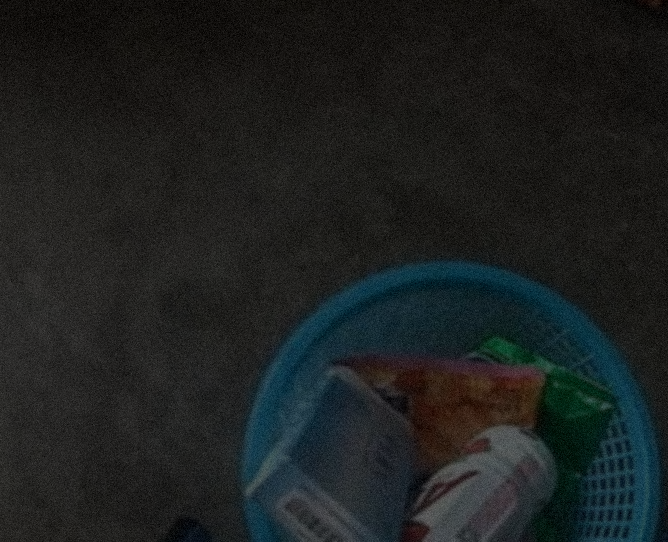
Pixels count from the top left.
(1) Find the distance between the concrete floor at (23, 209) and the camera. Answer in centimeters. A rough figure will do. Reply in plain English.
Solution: The depth of the concrete floor at (23, 209) is 57 cm.
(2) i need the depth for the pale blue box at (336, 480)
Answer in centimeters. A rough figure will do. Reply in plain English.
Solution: In this image, the depth of the pale blue box at (336, 480) is roughly 31 cm.
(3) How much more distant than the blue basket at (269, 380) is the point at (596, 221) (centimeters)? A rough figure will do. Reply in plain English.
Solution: The depth of the point at (596, 221) minus the depth of the blue basket at (269, 380) comes out to 34 cm.
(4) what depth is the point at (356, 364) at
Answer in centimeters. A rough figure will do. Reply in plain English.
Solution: In camera coordinates, the point at (356, 364) has a depth of 40 cm.
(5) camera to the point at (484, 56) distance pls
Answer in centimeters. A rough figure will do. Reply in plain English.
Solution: The distance between the lens and the point at (484, 56) is 74 cm.
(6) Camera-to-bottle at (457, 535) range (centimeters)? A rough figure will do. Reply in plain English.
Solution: The depth of the bottle at (457, 535) is 31 cm.
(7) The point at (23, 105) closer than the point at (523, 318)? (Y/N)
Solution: N.
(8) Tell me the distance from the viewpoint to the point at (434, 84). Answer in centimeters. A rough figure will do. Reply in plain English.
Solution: The point at (434, 84) appears at a camera distance of 71 cm.
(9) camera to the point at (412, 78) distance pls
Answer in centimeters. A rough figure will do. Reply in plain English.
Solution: The camera is separated from the point at (412, 78) by 71 cm.
